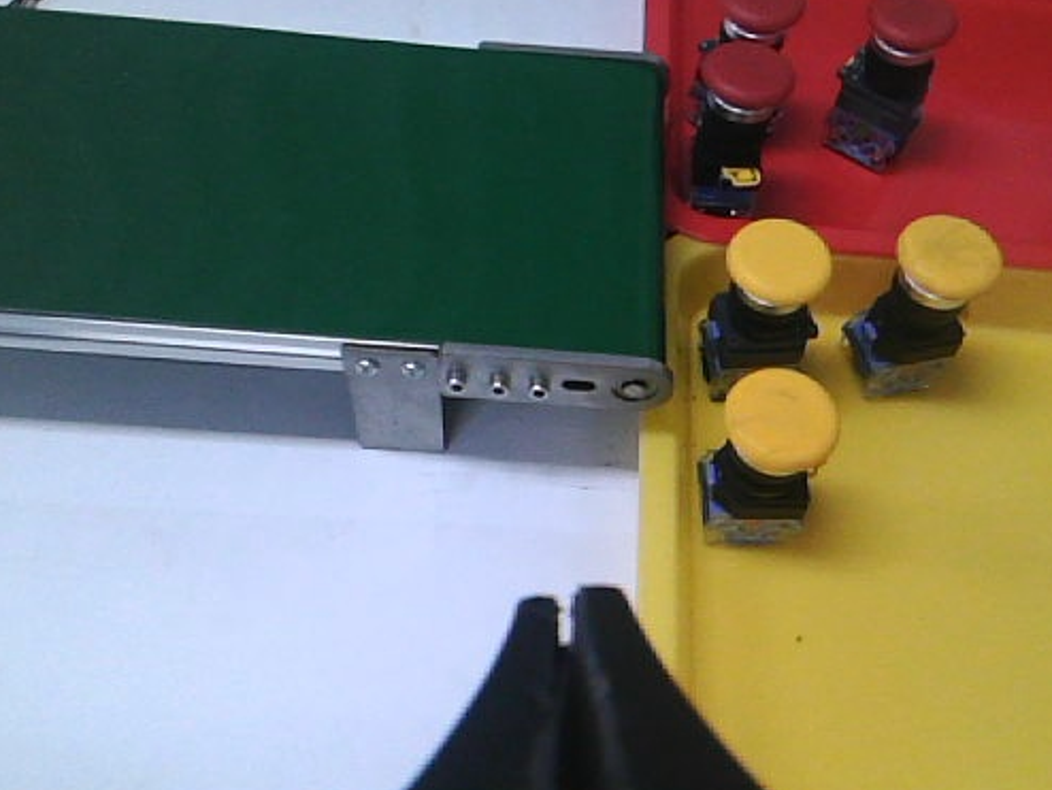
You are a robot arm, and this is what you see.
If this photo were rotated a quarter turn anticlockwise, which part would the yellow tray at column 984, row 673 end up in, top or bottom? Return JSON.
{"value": "top"}
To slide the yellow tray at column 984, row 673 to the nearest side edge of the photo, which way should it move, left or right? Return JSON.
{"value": "right"}
